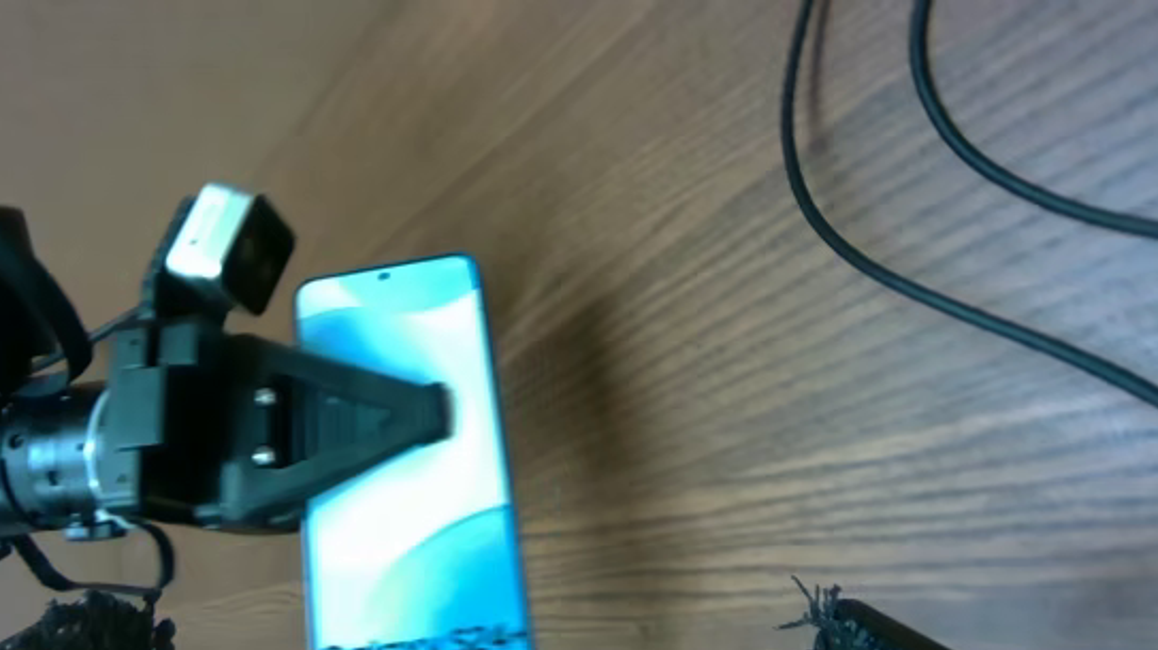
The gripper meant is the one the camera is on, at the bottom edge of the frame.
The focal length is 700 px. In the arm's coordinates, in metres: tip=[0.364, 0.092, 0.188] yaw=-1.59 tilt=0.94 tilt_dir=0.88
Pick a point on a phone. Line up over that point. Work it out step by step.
Phone: at (419, 614)
Where the gripper would land: (922, 528)
Offset right in the image ≈ -0.120 m
Offset up in the image ≈ -0.029 m
Image right, in the arm's axes = (cos(yaw), sin(yaw)) = (cos(-1.59), sin(-1.59)) = (-0.019, -1.000)
Image up, in the arm's axes = (-sin(yaw), cos(yaw)) = (1.000, -0.019)
Move = offset right · image right + offset up · image up = -0.120 · (-0.019, -1.000) + (-0.029) · (1.000, -0.019) = (-0.027, 0.121) m
New position = tip + move = (0.364, 0.092) + (-0.027, 0.121) = (0.337, 0.213) m
Length of the move = √((-0.027)² + 0.121²) = 0.124 m
Lined up already (within 0.02 m)? 0.124 ≥ 0.02, so no
